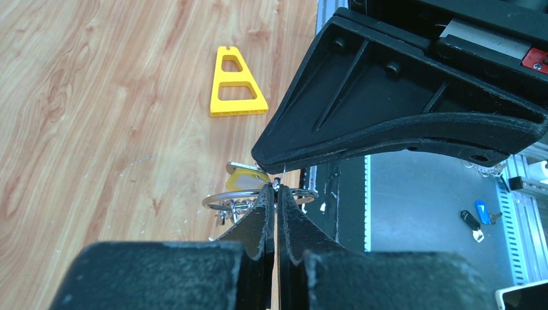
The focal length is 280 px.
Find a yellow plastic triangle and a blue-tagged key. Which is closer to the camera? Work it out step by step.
Yellow plastic triangle: at (254, 106), depth ≈ 46.3 cm
Blue-tagged key: at (480, 205), depth ≈ 57.8 cm
Depths: 46.3 < 57.8
Answer: yellow plastic triangle
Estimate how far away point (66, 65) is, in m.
0.396
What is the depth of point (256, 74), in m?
0.499
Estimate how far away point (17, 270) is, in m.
0.310
